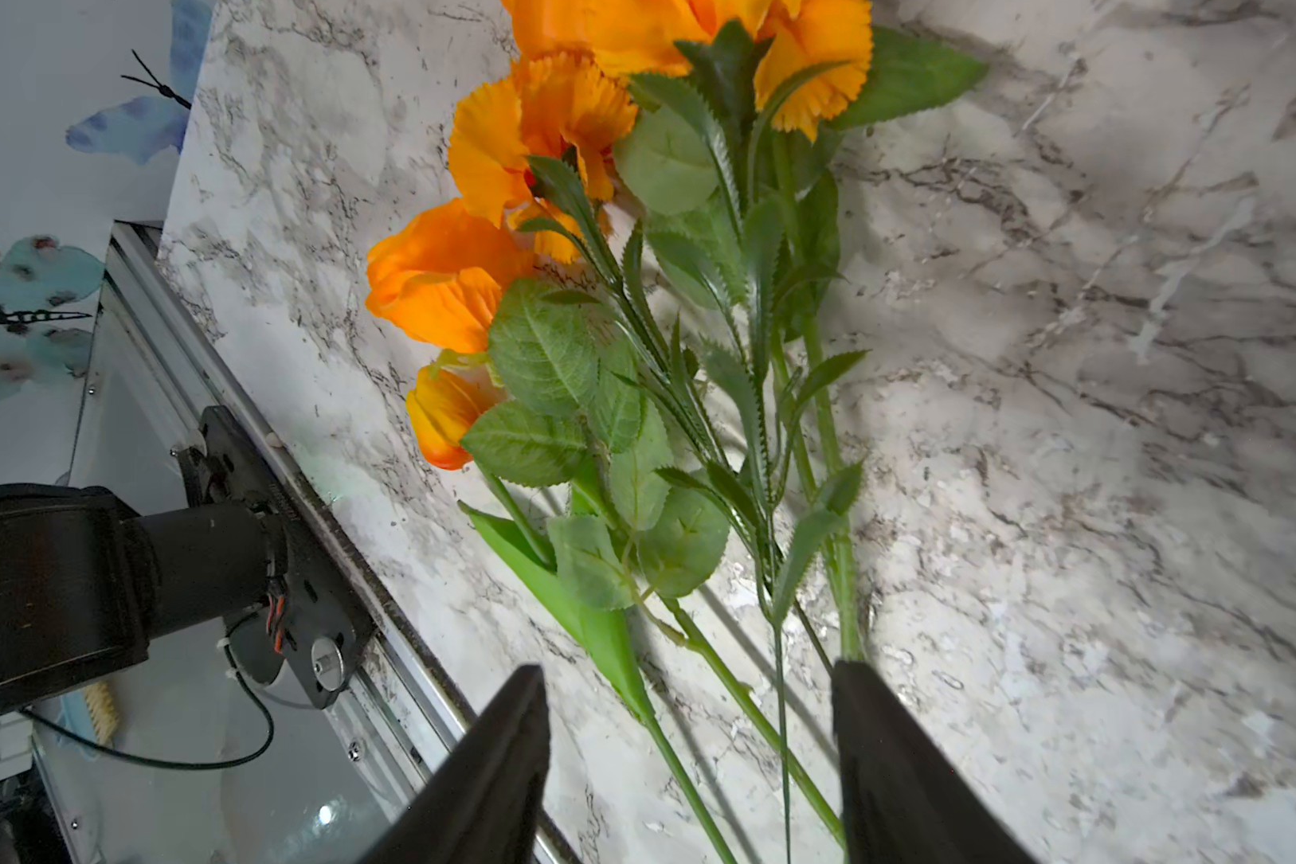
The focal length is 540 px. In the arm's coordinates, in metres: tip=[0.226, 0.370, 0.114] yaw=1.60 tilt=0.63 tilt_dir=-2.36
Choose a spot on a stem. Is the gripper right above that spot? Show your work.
Stem: at (702, 646)
Spot straight below the gripper: (786, 576)
Gap right in the image ≈ -0.038 m
Gap up in the image ≈ -0.038 m
Image right, in the arm's axes = (cos(yaw), sin(yaw)) = (cos(1.60), sin(1.60)) = (-0.029, 1.000)
Image up, in the arm's axes = (-sin(yaw), cos(yaw)) = (-1.000, -0.029)
Move = gap right × image right + gap up × image up = -0.038 × (-0.029, 1.000) + (-0.038) × (-1.000, -0.029) = (0.039, -0.037) m
Goal = tip + move = (0.226, 0.370) + (0.039, -0.037) = (0.265, 0.333) m
Length of the move = √(0.039² + (-0.037)²) = 0.054 m
Lined up (within 0.02 m)? 0.054 ≥ 0.02, so no
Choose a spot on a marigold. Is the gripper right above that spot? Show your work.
Marigold: at (442, 271)
Spot straight below the gripper: (786, 576)
Gap right in the image ≈ -0.132 m
Gap up in the image ≈ 0.093 m
Image right, in the arm's axes = (cos(yaw), sin(yaw)) = (cos(1.60), sin(1.60)) = (-0.029, 1.000)
Image up, in the arm's axes = (-sin(yaw), cos(yaw)) = (-1.000, -0.029)
Move = gap right × image right + gap up × image up = -0.132 × (-0.029, 1.000) + 0.093 × (-1.000, -0.029) = (-0.089, -0.135) m
Goal = tip + move = (0.226, 0.370) + (-0.089, -0.135) = (0.137, 0.235) m
Length of the move = √((-0.089)² + (-0.135)²) = 0.162 m
Lined up (within 0.02 m)? 0.162 ≥ 0.02, so no
